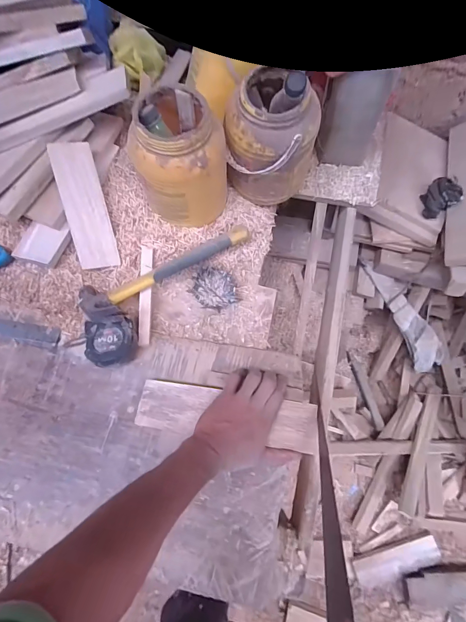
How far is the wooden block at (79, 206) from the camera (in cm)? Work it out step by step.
Endpoints: (66, 142), (101, 269)
Real size: about 24.4 cm
Size in the image = sqrt((101 - 66)^2 + (269 - 142)^2) = 132 px
Focal length: about 330 px
Depth = focal length * real size / size in the image = 330 * 24.4 / 132 = 61.0 cm
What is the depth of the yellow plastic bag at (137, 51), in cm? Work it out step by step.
Endpoints: (112, 33), (160, 76)
Real size: about 13.6 cm
Size in the image = sqrt((160 - 112)^2 + (76 - 33)^2) = 64 px
Depth = focal length * real size / size in the image = 330 * 13.6 / 64 = 70.1 cm
